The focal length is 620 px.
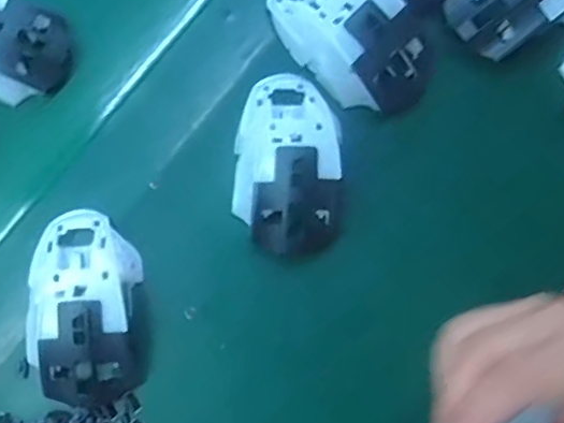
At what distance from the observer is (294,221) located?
0.378m

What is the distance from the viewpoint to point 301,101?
396 mm

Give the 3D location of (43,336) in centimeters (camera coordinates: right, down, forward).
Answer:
(-13.9, 7.3, 34.3)

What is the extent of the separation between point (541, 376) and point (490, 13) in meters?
0.240

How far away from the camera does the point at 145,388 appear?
14.59 inches

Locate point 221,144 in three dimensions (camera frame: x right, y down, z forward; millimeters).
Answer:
(-42, -46, 418)

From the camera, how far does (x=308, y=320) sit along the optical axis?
388mm

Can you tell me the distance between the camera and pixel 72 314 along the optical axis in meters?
0.341

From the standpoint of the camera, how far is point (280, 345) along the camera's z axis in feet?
1.263

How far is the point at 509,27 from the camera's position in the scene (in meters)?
0.418

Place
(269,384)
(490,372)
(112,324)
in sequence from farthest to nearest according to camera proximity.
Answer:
(269,384)
(112,324)
(490,372)

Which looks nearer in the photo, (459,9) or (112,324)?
(112,324)

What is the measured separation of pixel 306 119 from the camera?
0.386 meters

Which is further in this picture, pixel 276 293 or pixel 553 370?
pixel 276 293

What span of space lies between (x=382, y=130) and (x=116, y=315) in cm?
21.3

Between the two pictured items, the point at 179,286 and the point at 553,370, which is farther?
the point at 179,286

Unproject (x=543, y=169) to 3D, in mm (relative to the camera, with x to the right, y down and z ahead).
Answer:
(173, -28, 435)

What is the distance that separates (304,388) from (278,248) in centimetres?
8.9

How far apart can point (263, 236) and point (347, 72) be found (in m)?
0.117

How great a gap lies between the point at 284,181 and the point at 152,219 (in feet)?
0.316

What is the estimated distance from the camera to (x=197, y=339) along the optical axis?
38.0 cm

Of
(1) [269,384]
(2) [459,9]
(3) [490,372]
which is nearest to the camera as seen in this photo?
(3) [490,372]

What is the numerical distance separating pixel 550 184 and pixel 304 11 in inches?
7.92
